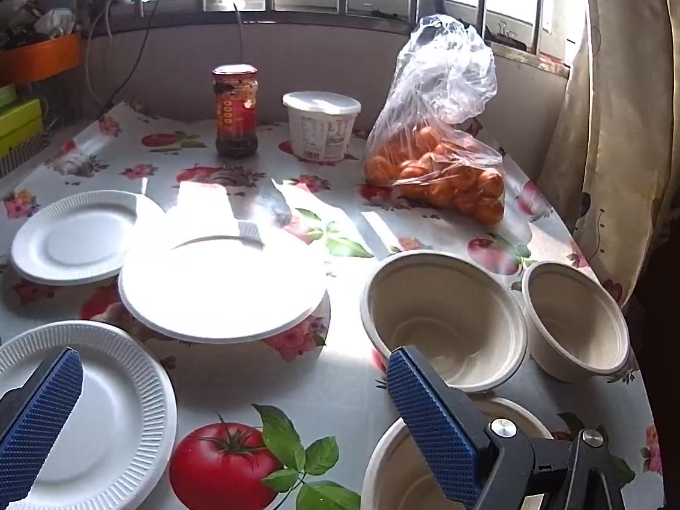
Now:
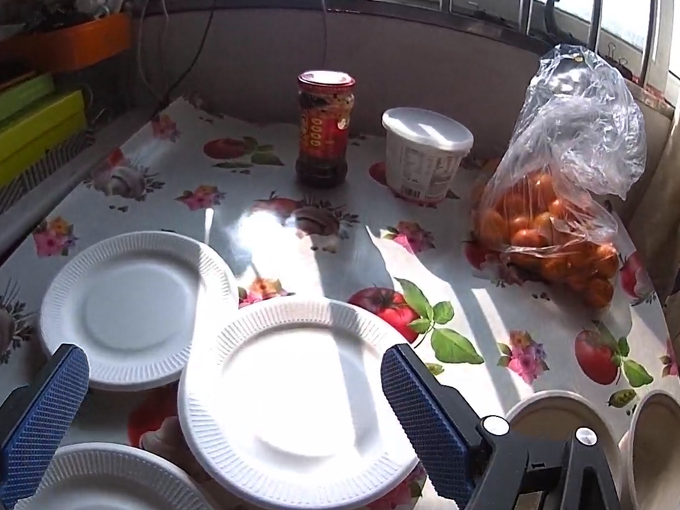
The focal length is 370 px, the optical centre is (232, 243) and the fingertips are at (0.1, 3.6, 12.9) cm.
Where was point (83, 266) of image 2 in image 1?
[45, 217]
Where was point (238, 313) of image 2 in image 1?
[165, 230]
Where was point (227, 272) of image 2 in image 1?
[158, 211]
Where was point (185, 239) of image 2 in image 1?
[124, 193]
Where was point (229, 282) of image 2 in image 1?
[159, 216]
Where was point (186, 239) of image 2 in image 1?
[126, 193]
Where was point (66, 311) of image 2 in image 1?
[31, 246]
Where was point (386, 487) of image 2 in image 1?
[289, 323]
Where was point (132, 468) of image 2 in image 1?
[82, 335]
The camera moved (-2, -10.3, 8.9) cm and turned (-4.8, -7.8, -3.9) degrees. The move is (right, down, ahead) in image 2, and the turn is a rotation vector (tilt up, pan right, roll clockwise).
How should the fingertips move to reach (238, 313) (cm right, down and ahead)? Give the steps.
Same point in image 1: (165, 230)
Lens distortion: small
Corrected for the turn = (165, 230) rotated by (4.8, 7.8, 3.9) degrees = (218, 196)
Shift in y = 196 - 313 = -117 px
Pixels from centre = 196 - 243 = -47 px
Depth = (focal length * move down - pixels from centre * move ahead) / shift = (370 * (-10.3) - (-47) * 8.9) / (-117) = (-3811 - (-418.3)) / (-117) = -3392.7 / (-117) = 29.0 cm
Right of the camera = (x - centre x) * depth / focal length = (238 - 232) * 29.0 / 370 = 0.5 cm
Down from the camera = (y - centre y) * depth / focal length = (313 - 243) * 29.0 / 370 = 5.5 cm
From the fingertips = (right, down, depth) - fingertips = (0.5, 5.5, 29.0) - (0.1, 3.6, 12.9) = (0.4, 1.9, 16.1) cm
Is that point where the fingertips would close? no
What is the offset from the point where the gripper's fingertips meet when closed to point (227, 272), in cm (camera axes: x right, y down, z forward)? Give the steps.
Same point in image 1: (158, 211)
Lens distortion: small
Corrected for the turn = (158, 211) rotated by (4.8, 7.8, 3.9) degrees = (212, 177)
Shift in y = 177 - 272 = -95 px
Pixels from centre = 177 - 243 = -66 px
Depth = (focal length * move down - pixels from centre * move ahead) / shift = (370 * (-10.3) - (-66) * 8.9) / (-95) = (-3811 - (-587.4)) / (-95) = -3223.6 / (-95) = 33.9 cm
Right of the camera = (x - centre x) * depth / focal length = (227 - 232) * 33.9 / 370 = -0.5 cm
Down from the camera = (y - centre y) * depth / focal length = (272 - 243) * 33.9 / 370 = 2.7 cm
From the fingertips = (right, down, depth) - fingertips = (-0.5, 2.7, 33.9) - (0.1, 3.6, 12.9) = (-0.6, -0.9, 21.0) cm
Is that point where the fingertips would close? no
